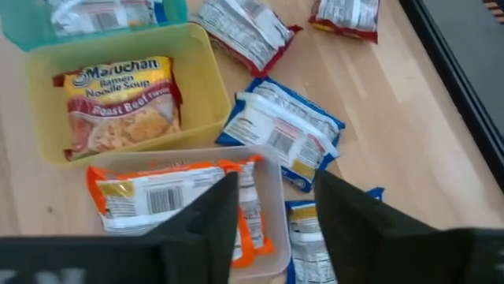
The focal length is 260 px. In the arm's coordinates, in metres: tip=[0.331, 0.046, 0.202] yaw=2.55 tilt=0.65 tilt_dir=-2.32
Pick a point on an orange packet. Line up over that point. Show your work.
Orange packet: at (169, 198)
Spot straight below the gripper: (238, 204)
Error right in the picture ≈ -0.067 m
Error up in the picture ≈ 0.001 m
Picture right, in the arm's axes = (cos(yaw), sin(yaw)) = (cos(2.55), sin(2.55)) = (-0.830, 0.558)
Picture up, in the arm's axes = (-sin(yaw), cos(yaw)) = (-0.558, -0.830)
Move = error right × picture right + error up × picture up = -0.067 × (-0.830, 0.558) + 0.001 × (-0.558, -0.830) = (0.055, -0.038) m
Goal = tip + move = (0.331, 0.046) + (0.055, -0.038) = (0.386, 0.008) m
Length of the move = √(0.055² + (-0.038)²) = 0.067 m
Already lined up (within 0.02 m)? 0.067 ≥ 0.02, so no
